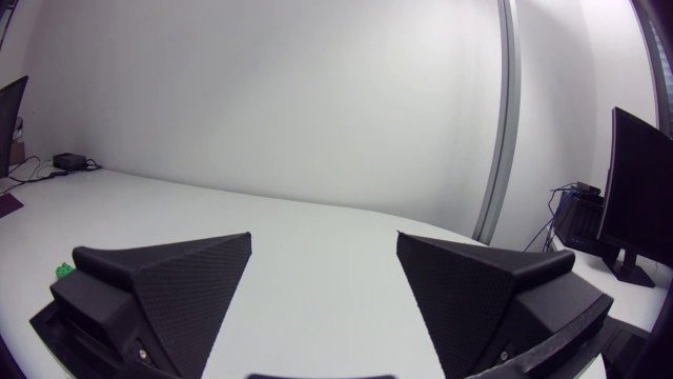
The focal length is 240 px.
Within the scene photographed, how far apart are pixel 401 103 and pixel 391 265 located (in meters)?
0.536

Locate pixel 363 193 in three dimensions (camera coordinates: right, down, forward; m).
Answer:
(0.122, 0.055, 0.817)

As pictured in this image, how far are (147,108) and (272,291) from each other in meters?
0.848

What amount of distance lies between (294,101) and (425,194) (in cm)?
56.1

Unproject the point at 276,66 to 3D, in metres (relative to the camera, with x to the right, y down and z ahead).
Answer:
(-0.168, -0.359, 0.713)

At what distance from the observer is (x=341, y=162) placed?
0.791 metres

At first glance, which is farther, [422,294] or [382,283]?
[382,283]

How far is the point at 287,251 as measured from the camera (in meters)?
0.463

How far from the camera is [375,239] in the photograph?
0.571m

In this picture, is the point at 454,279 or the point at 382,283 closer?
the point at 454,279

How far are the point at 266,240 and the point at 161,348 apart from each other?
1.541 feet

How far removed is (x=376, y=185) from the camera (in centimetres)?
81.3

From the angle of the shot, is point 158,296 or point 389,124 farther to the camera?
point 389,124

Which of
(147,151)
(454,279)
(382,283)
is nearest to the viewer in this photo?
(454,279)

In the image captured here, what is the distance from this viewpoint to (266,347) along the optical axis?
0.221 m

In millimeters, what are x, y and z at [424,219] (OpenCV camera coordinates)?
(367, 161, 850)

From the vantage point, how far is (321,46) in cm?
70.3

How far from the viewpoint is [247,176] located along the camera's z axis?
2.599 ft

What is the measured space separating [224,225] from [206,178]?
346 mm

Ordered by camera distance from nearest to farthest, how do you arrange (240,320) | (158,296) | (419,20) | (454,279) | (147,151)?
(158,296)
(454,279)
(240,320)
(419,20)
(147,151)

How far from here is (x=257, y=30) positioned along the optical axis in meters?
0.677

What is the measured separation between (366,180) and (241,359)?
2.232 feet

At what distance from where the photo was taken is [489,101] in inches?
29.84
